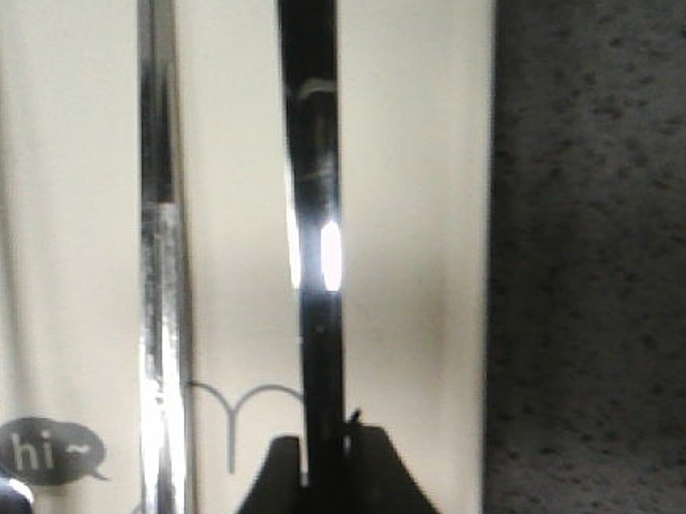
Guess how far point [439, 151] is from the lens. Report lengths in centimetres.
18.9 centimetres
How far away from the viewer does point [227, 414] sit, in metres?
0.198 metres
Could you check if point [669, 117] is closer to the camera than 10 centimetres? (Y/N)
N
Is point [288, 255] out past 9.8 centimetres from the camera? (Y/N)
Y
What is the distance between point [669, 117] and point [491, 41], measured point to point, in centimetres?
4.4 centimetres
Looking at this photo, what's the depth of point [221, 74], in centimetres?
19.5 centimetres
